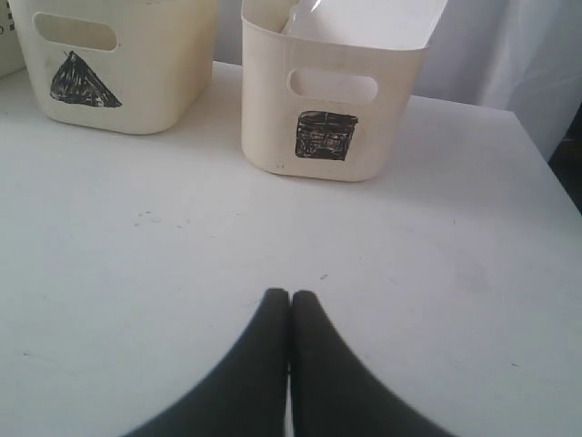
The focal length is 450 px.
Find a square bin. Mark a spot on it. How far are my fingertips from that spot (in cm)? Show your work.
Where the fingertips would meet: pixel (287, 324), depth ≈ 12.0 cm
Square bin: pixel (327, 118), depth ≈ 41.9 cm
Ahead = object depth - fingertip depth = 41.9 - 12.0 = 29.9 cm
Right of the fingertips ≈ 3.6 cm
Down from the fingertips ≈ -11.3 cm
Straight-line distance = √(ahead² + right² + down²) = √(29.9² + 3.6² + (-11.3)²) = 32.2 cm
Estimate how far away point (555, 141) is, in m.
0.815
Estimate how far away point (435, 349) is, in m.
0.327
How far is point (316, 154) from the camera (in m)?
0.450
